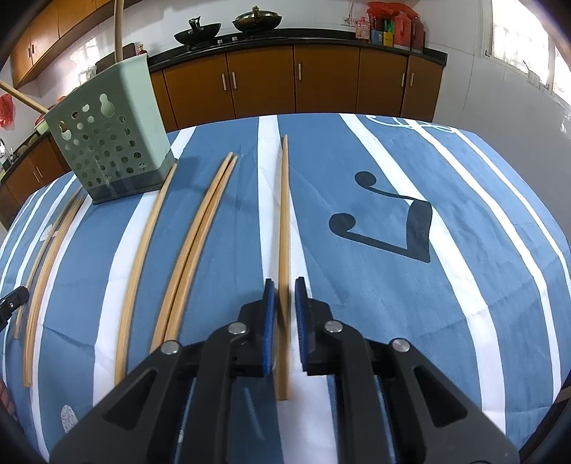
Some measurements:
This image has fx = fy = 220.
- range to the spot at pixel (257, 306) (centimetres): 9.6
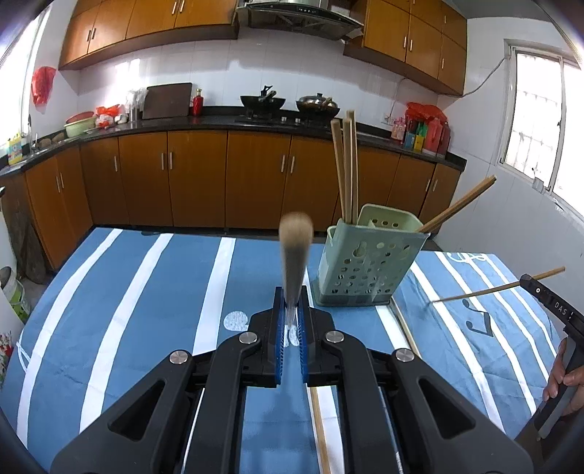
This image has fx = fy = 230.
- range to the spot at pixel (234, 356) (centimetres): 6.6
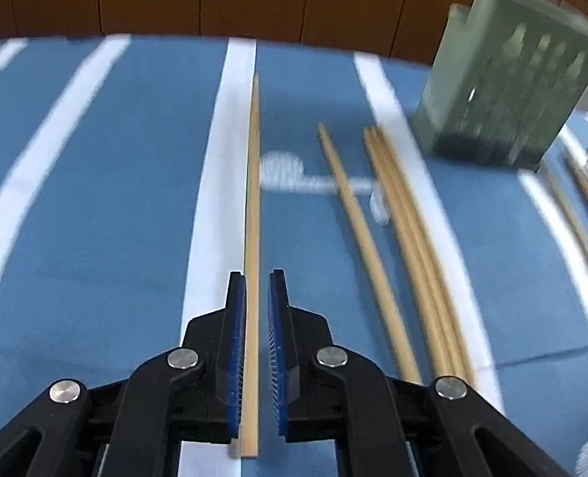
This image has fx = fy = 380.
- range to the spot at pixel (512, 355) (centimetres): 18.5
